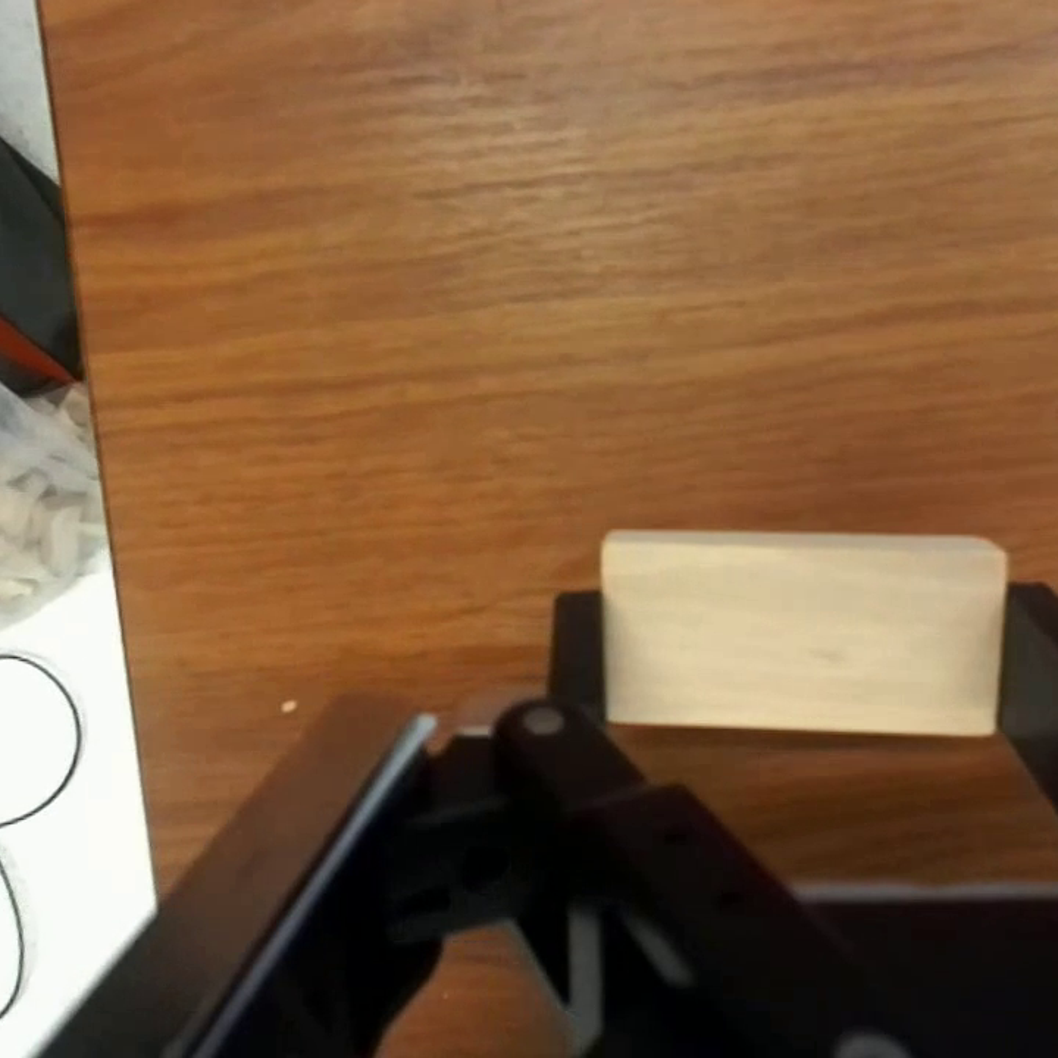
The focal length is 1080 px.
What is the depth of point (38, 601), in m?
1.008
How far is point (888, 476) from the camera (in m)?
0.189
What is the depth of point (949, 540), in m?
0.171
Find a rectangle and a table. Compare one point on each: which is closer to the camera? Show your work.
Rectangle: pixel (807, 634), depth ≈ 16.9 cm
Table: pixel (569, 296), depth ≈ 19.7 cm
Comparison: 16.9 < 19.7
Closer: rectangle
